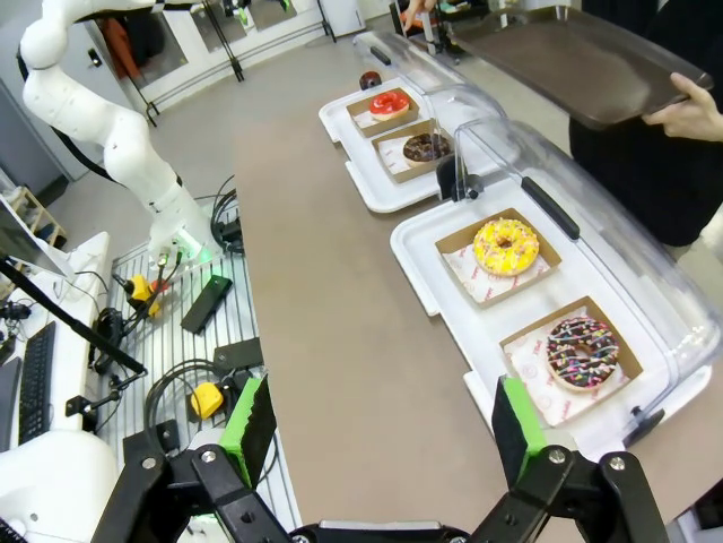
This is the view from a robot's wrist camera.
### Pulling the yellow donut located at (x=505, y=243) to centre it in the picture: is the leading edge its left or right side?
left

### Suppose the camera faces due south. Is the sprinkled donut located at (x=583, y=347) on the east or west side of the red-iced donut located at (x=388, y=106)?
west

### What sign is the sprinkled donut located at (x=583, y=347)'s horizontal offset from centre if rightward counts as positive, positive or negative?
positive

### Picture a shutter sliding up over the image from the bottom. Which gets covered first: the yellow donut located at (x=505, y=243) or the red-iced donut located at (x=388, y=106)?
the yellow donut

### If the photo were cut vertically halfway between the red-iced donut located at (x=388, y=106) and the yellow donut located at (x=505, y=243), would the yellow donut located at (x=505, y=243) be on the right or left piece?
right

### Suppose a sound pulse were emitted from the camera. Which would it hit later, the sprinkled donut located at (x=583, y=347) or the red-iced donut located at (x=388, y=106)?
the red-iced donut

